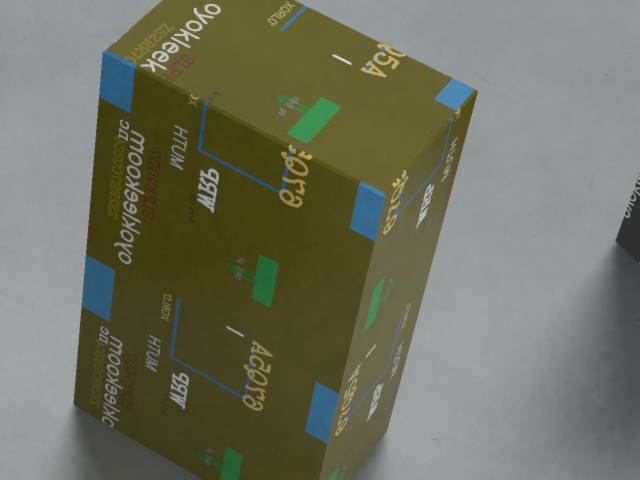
farther object (the box at pixel (260, 235) | the point at (71, 114))	point at (71, 114)
depth reading for the point at (257, 13) (cm)	59.7
distance to the point at (96, 411) minus distance to the point at (323, 64) (cm)	10.2
